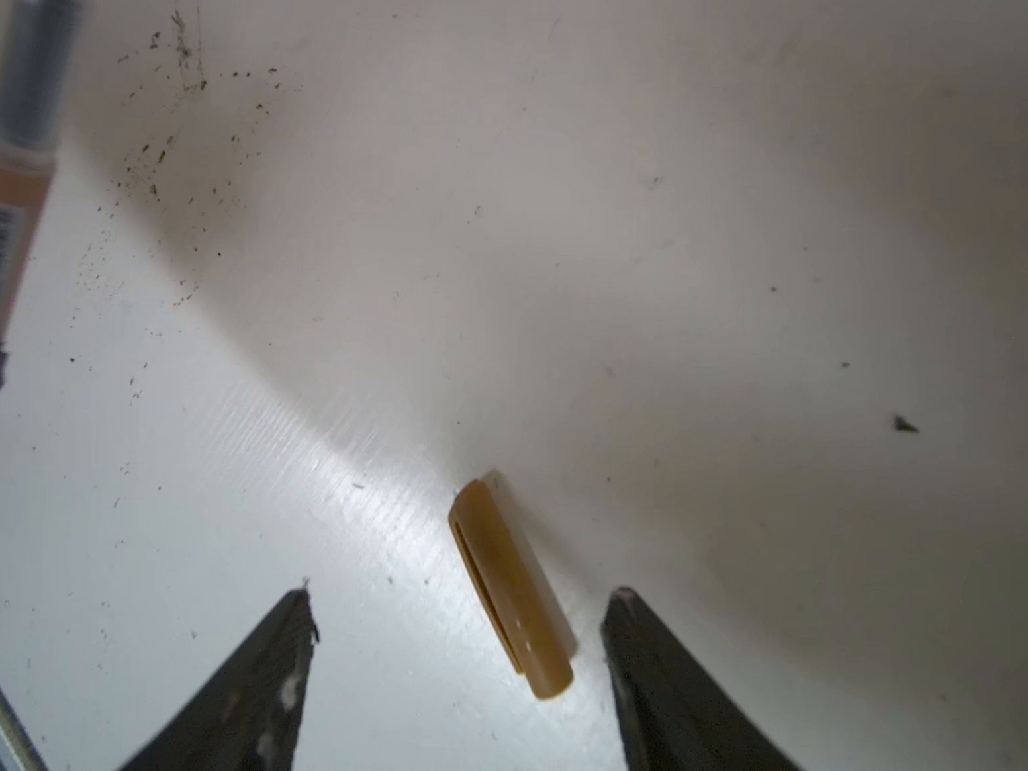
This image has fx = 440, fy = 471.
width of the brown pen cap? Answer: That'd be about 1.7cm.
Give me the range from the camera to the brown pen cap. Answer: Depth: 13.5cm.
